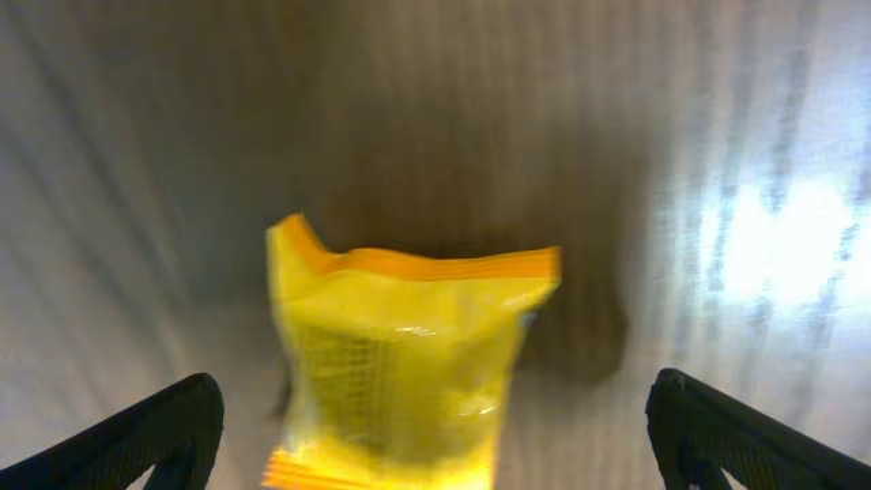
State the up/down offset of the yellow snack packet from the gripper's pointing line in the end effector's frame. Answer in a sentence.
Offset is 2.0 cm up.
Could you tell me how far to the left or right the yellow snack packet is from the fingers? Tell me briefly.
0.6 cm to the left or so.
